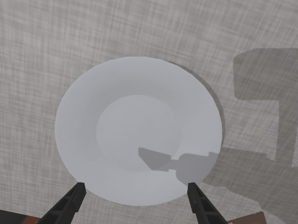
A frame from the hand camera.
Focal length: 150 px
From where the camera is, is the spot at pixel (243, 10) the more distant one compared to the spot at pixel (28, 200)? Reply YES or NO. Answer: NO
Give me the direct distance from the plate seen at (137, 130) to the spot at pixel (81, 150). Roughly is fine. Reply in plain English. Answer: Around 7 cm.
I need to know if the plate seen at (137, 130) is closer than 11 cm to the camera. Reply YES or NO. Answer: NO
